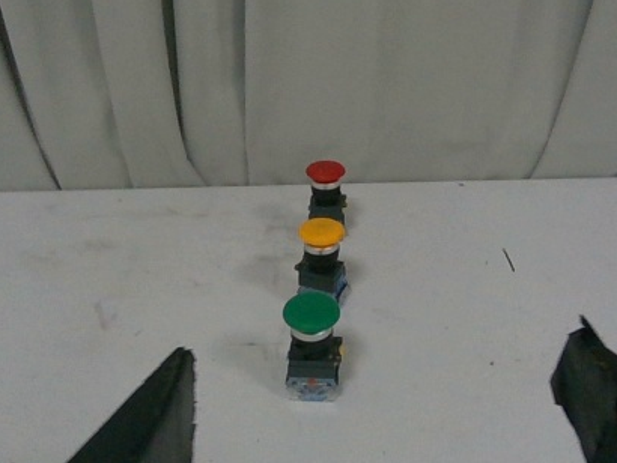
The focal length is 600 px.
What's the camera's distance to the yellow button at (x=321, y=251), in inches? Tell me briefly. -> The distance from the camera to the yellow button at (x=321, y=251) is 19.0 inches.
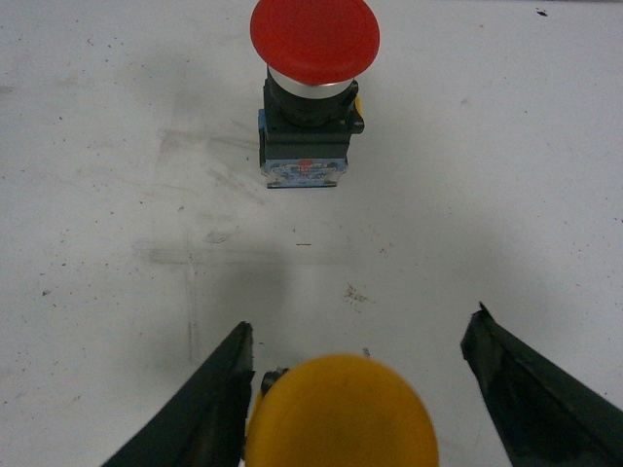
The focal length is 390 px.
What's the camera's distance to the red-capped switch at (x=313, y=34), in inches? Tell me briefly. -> The distance from the camera to the red-capped switch at (x=313, y=34) is 4.4 inches.
